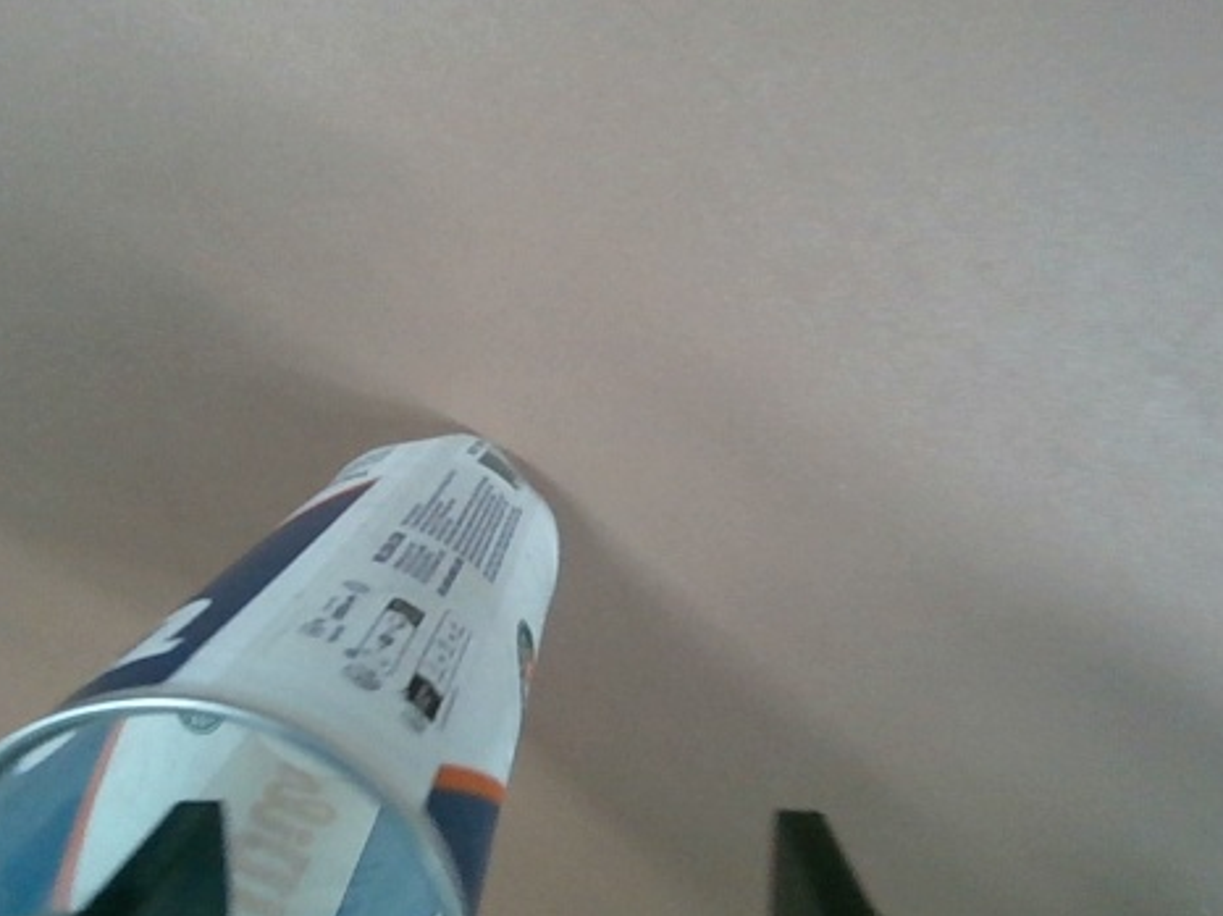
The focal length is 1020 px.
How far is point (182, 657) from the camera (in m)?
0.154
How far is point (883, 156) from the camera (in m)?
0.300
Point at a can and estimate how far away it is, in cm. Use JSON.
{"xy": [337, 691], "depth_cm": 15.0}
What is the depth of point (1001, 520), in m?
0.324
